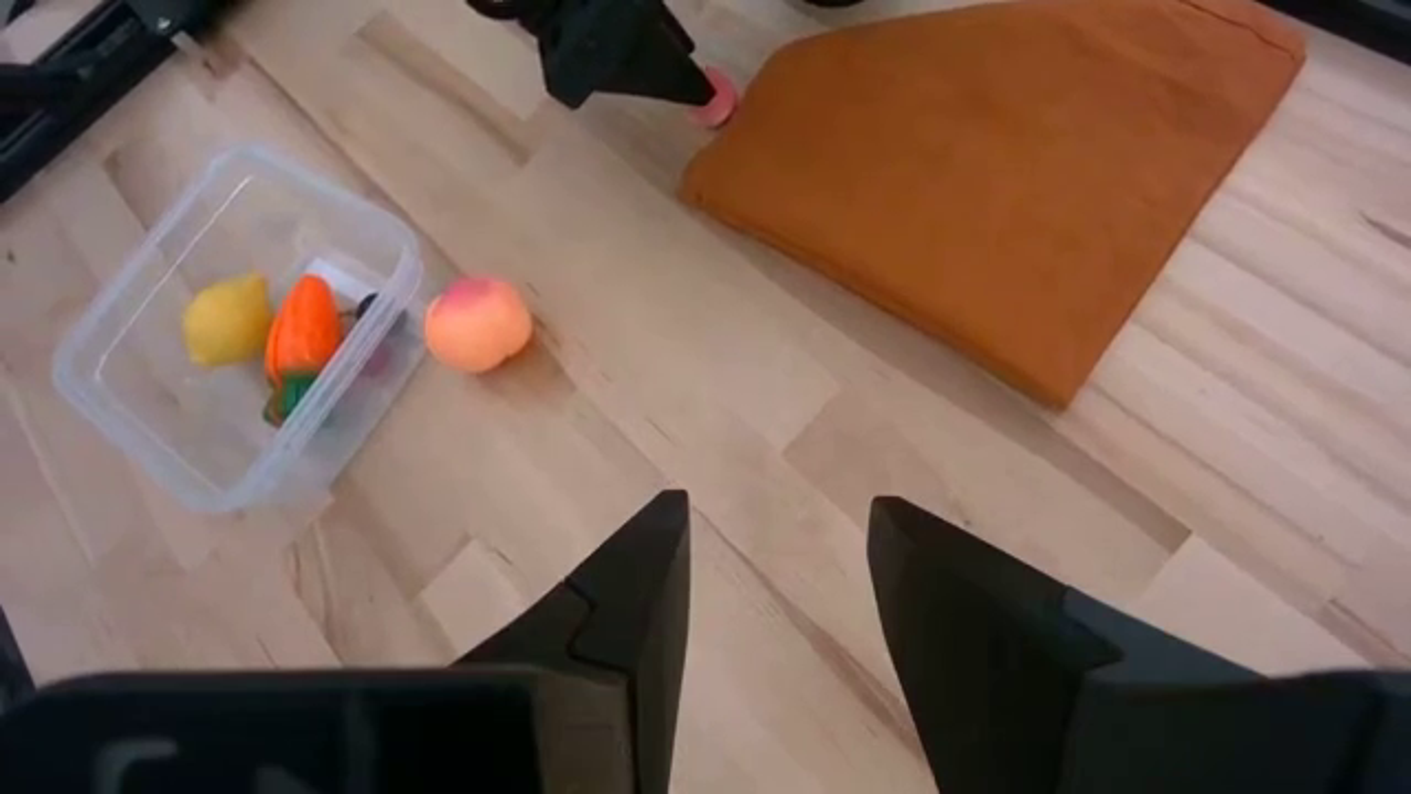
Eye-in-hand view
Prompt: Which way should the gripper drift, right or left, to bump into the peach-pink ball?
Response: left

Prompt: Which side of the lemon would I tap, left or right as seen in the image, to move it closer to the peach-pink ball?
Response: left

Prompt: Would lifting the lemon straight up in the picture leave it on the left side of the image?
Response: yes

